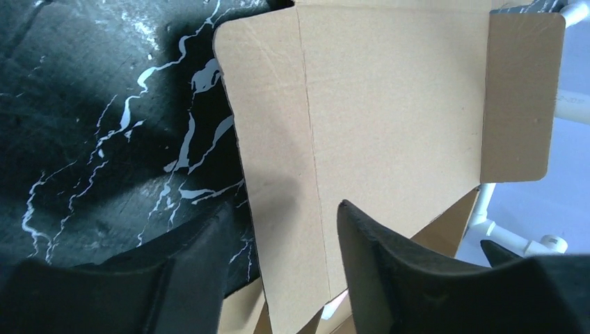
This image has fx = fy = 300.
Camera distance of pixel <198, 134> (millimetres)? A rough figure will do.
The distance from the camera to pixel <198, 134> is 157 millimeters.
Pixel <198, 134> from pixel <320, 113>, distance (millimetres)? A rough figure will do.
The distance separating pixel <198, 134> and pixel <320, 113> is roughly 67 millimeters.
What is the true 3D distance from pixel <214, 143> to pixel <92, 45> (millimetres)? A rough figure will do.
Measured in 3D, the distance from pixel <214, 143> to pixel <92, 45> is 70 millimeters.
